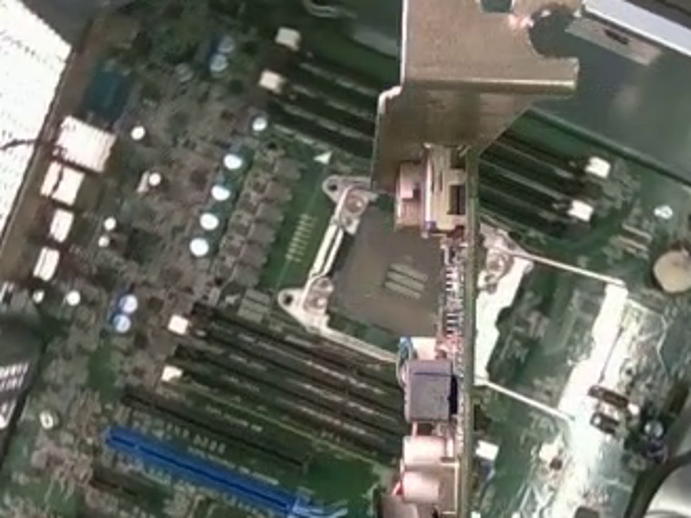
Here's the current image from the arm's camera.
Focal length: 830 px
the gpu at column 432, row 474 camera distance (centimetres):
14.6
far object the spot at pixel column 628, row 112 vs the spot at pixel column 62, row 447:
spot at pixel column 62, row 447
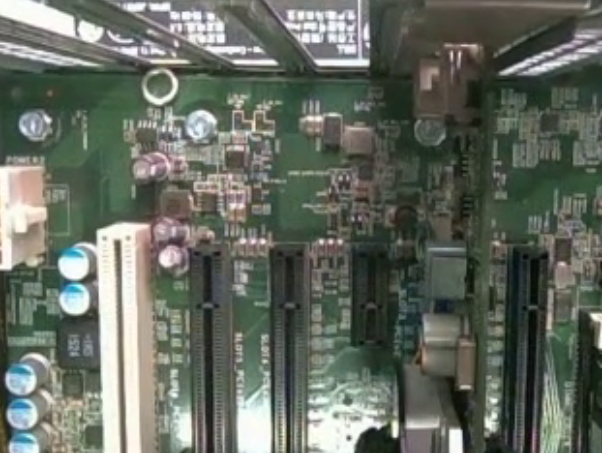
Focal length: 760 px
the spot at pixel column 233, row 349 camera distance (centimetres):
20.5
